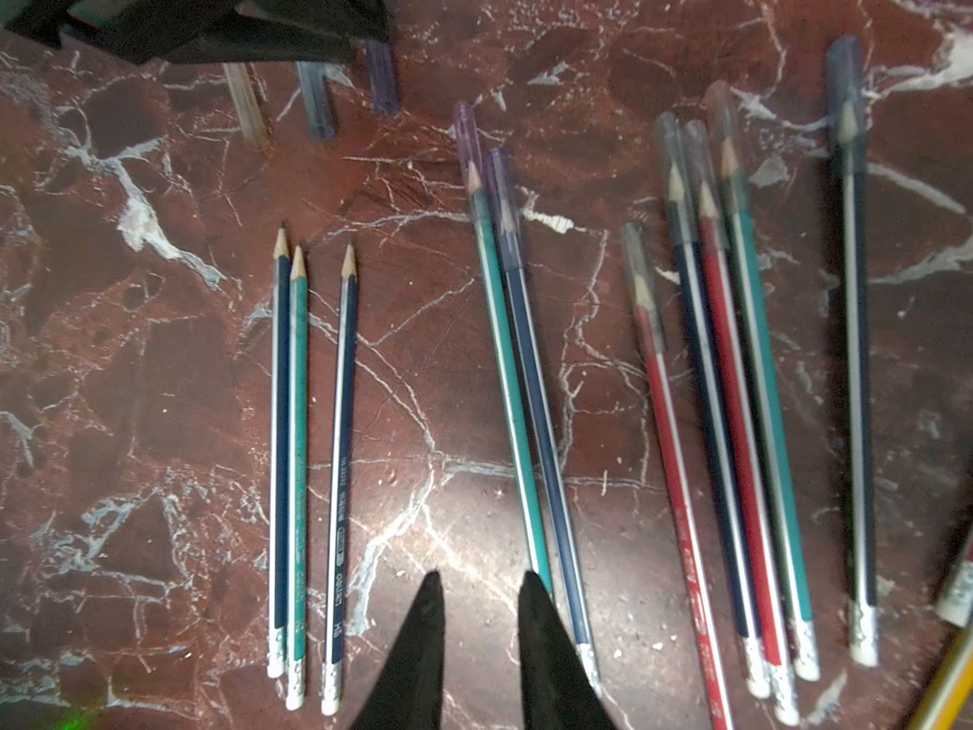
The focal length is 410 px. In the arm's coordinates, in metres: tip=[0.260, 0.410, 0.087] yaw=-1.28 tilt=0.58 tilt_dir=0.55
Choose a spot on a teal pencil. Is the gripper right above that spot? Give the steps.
Teal pencil: at (296, 604)
Where the gripper would land: (510, 511)
Gap right in the picture ≈ -0.091 m
Gap up in the picture ≈ -0.040 m
Picture right, in the arm's axes = (cos(yaw), sin(yaw)) = (cos(-1.28), sin(-1.28)) = (0.287, -0.958)
Picture up, in the arm's axes = (-sin(yaw), cos(yaw)) = (0.958, 0.287)
Move = gap right × picture right + gap up × picture up = -0.091 × (0.287, -0.958) + (-0.040) × (0.958, 0.287) = (-0.064, 0.076) m
New position = tip + move = (0.260, 0.410) + (-0.064, 0.076) = (0.196, 0.486) m
Distance to move = √((-0.064)² + 0.076²) = 0.099 m
Lined up (within 0.02 m)? 0.099 ≥ 0.02, so no
